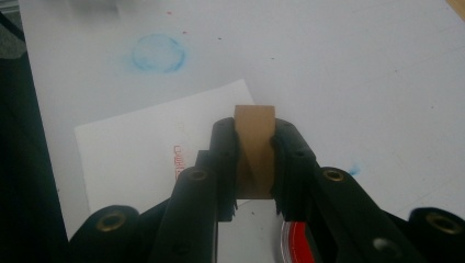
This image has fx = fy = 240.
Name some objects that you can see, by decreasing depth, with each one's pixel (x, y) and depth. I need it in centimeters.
white paper sheet: [135, 159], 18.7 cm
red round container: [295, 248], 16.8 cm

